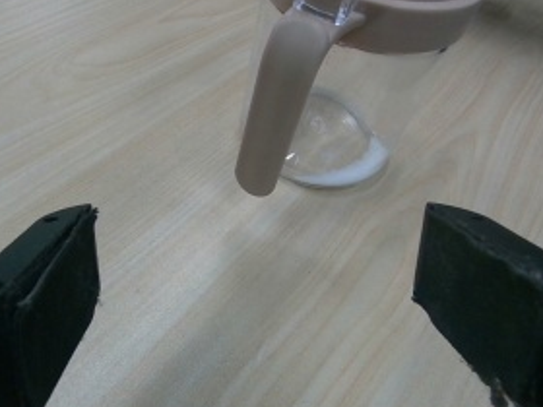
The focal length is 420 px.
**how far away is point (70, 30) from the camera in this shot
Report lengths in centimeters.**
Approximately 24.5 centimeters.

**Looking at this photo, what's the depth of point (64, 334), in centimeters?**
Approximately 7.5 centimeters.

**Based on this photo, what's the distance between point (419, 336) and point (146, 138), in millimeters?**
Approximately 149 millimeters.

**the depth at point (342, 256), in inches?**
Approximately 7.3 inches.

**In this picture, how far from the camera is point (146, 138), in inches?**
Approximately 8.0 inches.

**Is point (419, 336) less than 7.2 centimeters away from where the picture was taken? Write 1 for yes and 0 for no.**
0

